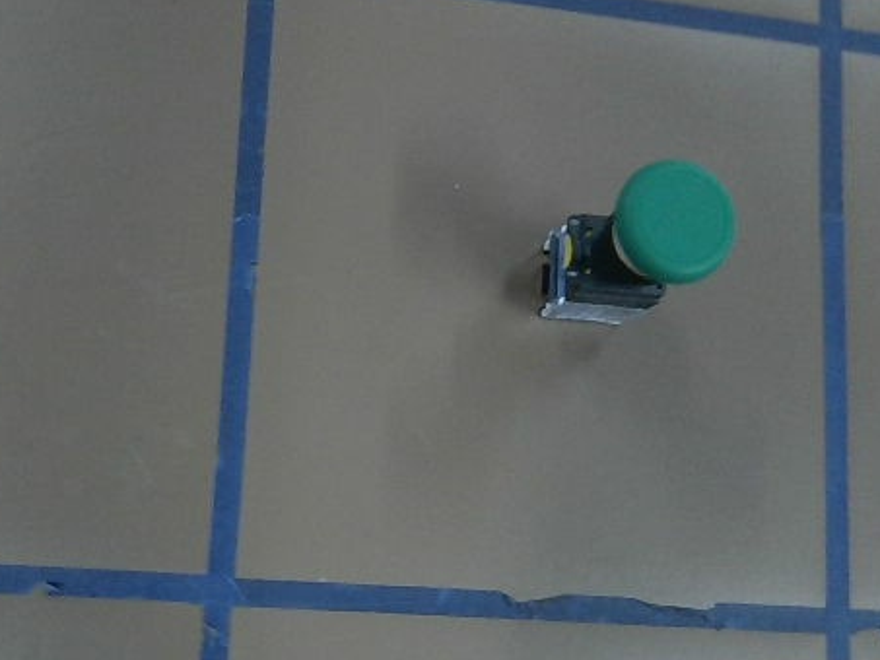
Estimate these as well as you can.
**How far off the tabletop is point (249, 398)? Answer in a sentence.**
Its height is 0.0cm.

